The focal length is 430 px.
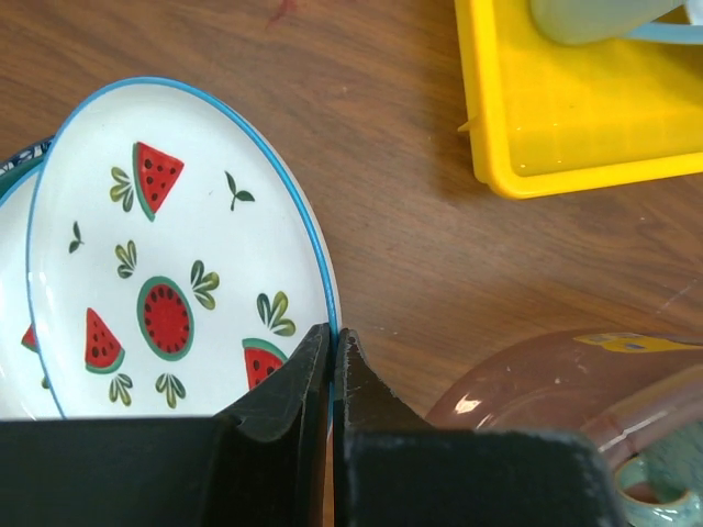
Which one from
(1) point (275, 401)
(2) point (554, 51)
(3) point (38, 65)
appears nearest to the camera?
(1) point (275, 401)

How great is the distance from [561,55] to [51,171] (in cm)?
31.4

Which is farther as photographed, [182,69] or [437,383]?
[437,383]

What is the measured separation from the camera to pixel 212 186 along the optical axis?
16.3 cm

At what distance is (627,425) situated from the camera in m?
0.149

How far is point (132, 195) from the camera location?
0.591 feet

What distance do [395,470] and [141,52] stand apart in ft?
1.013

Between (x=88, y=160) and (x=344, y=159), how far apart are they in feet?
0.490

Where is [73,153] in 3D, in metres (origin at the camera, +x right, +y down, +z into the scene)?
(-0.125, -0.050, 0.185)

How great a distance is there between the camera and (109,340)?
0.657ft

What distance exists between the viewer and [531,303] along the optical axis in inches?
12.15

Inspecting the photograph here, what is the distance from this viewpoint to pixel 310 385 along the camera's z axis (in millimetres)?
92

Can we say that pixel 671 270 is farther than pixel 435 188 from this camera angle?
Yes

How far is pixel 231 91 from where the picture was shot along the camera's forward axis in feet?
0.893

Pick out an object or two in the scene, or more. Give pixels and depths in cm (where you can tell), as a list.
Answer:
- white plate (188, 276): 17.7 cm
- like-patterned plate (20, 298)

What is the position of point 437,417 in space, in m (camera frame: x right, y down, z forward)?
(0.055, 0.104, 0.295)

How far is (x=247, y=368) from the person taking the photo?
17.2 centimetres

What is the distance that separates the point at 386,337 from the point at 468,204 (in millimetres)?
108
